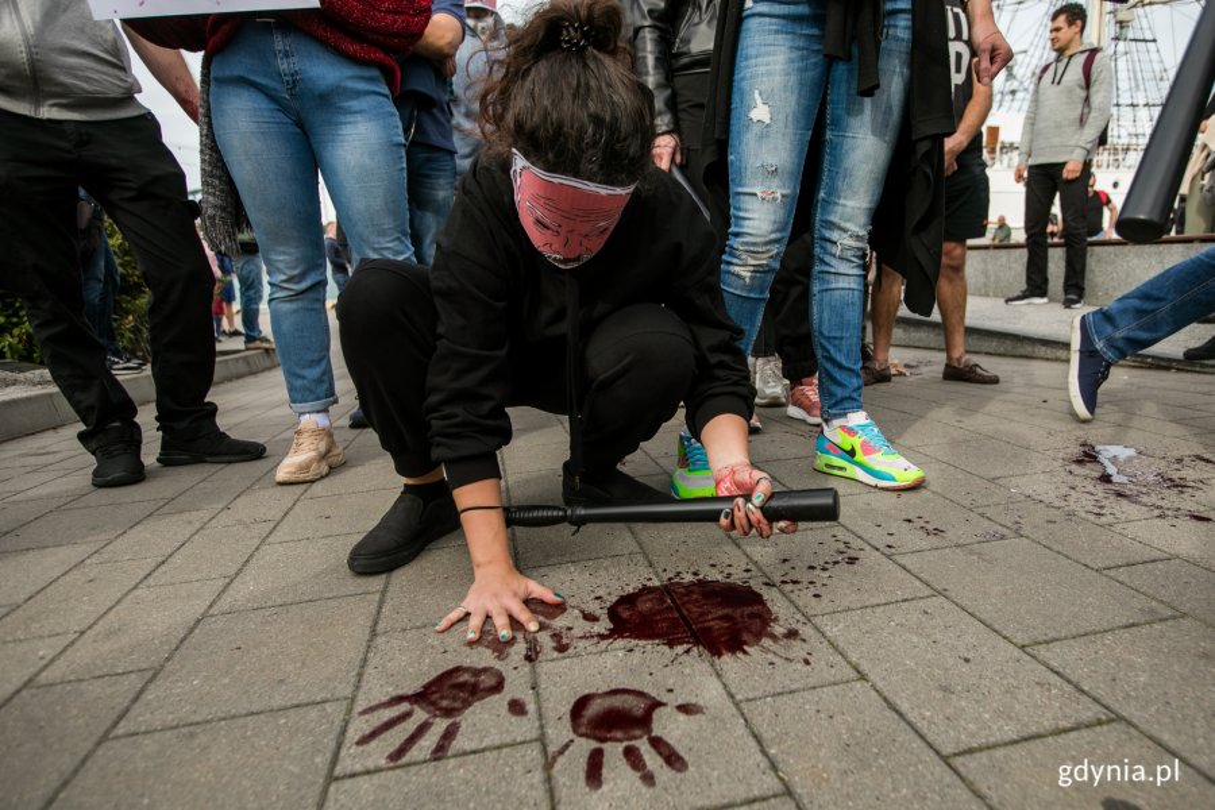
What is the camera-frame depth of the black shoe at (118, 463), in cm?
248.2
